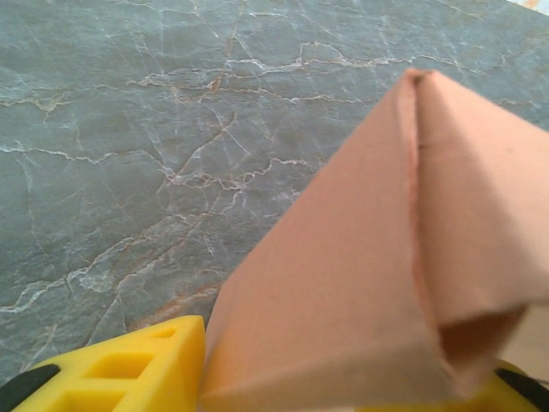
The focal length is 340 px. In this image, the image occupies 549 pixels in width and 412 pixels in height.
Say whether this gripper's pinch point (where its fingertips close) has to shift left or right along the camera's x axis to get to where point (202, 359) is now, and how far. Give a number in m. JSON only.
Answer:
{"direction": "left", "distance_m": 0.020}

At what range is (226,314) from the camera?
0.334ft

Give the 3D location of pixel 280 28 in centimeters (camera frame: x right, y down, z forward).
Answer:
(0.6, -10.2, 19.3)

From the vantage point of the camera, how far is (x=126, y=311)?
112 millimetres

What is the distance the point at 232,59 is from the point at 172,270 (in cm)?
11.0

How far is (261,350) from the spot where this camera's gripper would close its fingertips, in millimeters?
23

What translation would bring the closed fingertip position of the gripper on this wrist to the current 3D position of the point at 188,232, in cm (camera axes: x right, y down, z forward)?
(-3.3, -2.5, 3.6)

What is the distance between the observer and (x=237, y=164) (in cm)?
14.9

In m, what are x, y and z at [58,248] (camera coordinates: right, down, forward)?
(-0.070, 0.014, 0.111)

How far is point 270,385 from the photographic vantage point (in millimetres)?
64

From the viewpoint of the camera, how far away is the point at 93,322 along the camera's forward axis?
0.11m

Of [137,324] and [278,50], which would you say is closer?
[137,324]

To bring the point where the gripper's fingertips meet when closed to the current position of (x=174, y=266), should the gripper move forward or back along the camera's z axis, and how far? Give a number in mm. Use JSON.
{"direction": "forward", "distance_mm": 30}

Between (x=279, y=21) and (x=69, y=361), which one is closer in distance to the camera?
(x=69, y=361)

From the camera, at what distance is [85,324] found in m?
0.11

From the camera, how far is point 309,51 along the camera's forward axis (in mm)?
195

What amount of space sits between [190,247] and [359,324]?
0.09m

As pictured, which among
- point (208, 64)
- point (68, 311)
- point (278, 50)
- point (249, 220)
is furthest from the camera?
point (278, 50)

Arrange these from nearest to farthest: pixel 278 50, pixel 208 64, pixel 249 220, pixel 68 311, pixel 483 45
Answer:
pixel 68 311, pixel 249 220, pixel 208 64, pixel 278 50, pixel 483 45

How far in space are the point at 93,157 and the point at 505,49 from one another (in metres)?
0.34

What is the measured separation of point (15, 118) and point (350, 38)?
188mm

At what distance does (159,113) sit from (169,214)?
46 mm

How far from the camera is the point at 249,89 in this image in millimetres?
167

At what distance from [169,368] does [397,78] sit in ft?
0.71

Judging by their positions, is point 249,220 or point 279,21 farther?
point 279,21

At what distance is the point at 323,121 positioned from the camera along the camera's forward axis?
0.18 meters

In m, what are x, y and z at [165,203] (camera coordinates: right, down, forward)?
(-0.040, -0.001, 0.131)
